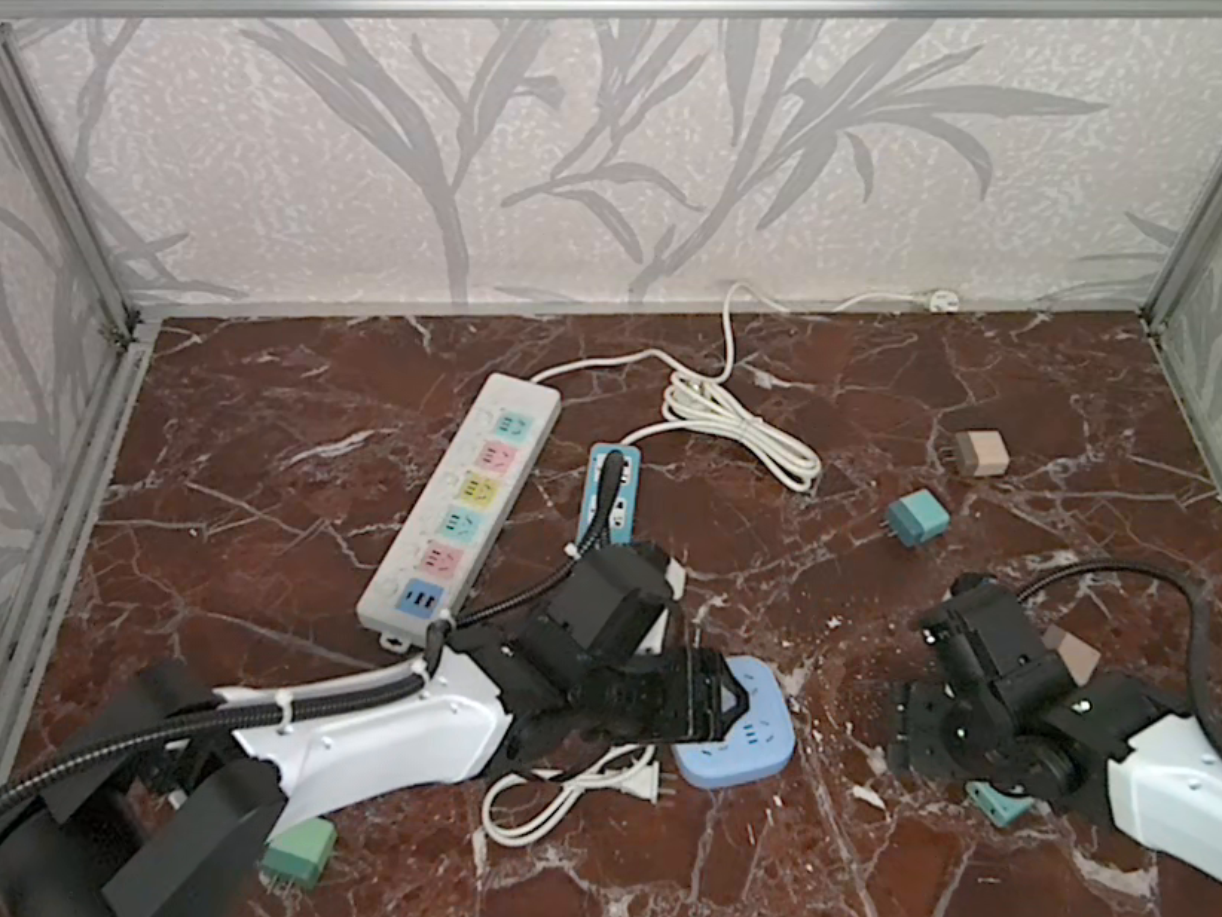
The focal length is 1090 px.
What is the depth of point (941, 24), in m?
1.031
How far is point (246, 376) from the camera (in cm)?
120.2
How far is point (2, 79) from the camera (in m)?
1.013
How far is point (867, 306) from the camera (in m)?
1.277
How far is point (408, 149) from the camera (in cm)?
112.8
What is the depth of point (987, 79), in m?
1.073
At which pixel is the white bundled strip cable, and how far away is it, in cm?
(699, 402), 112.3 cm
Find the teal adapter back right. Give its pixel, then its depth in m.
(916, 517), 1.042 m
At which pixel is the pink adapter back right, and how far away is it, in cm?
(980, 451), 109.0 cm
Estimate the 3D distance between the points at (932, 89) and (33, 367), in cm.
95.2
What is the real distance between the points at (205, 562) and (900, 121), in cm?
81.3
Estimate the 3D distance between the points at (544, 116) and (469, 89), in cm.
8.0
